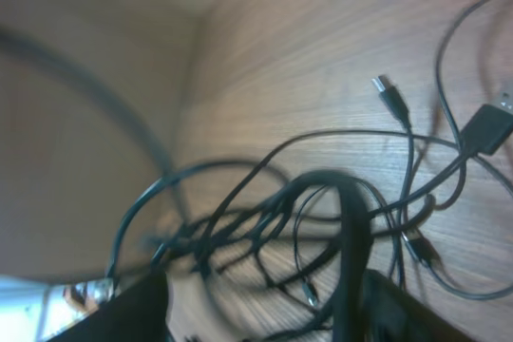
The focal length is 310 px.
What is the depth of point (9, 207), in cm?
69.5
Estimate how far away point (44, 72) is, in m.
0.714
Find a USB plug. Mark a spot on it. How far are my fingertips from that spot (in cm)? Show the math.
Where the fingertips would meet: at (268, 283), depth ≈ 9.5 cm
USB plug: at (492, 124), depth ≈ 21.3 cm
Forward = object depth − fingertip depth = 21.3 − 9.5 = 11.8 cm
Right of the fingertips ≈ 15.6 cm
Down from the fingertips ≈ -6.6 cm
Total distance = √(forward² + right² + down²) = √(11.8² + 15.6² + (-6.6)²) = 20.6 cm
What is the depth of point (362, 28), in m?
0.334
